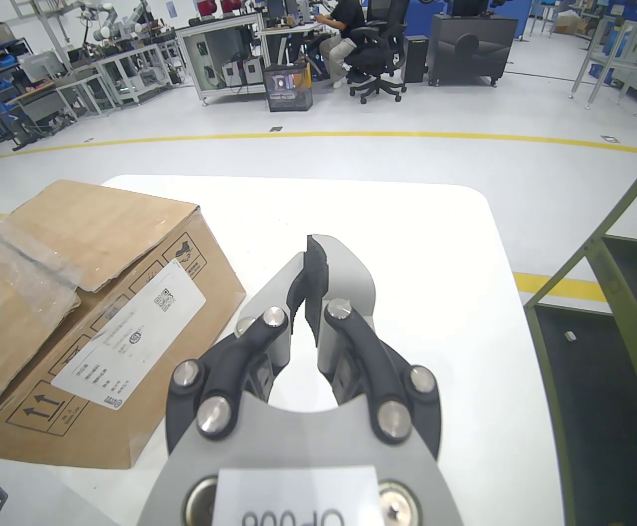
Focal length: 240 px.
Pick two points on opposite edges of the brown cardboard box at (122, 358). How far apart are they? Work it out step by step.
True size ≈ 30.3 cm
Edges: (122, 191), (122, 467)
Apparent size = 467 − 191 = 276 px
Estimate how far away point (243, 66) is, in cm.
275.8
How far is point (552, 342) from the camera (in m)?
0.679
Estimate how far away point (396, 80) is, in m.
2.856
